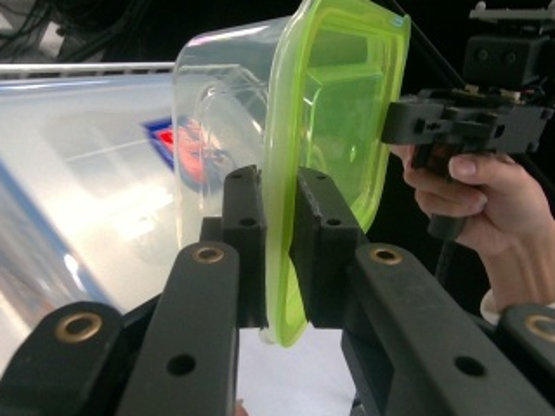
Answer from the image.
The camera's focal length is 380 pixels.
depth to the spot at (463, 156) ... 251 mm
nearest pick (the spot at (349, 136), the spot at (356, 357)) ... the spot at (356, 357)
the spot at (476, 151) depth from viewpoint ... 254 mm
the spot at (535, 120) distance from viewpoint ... 259 mm
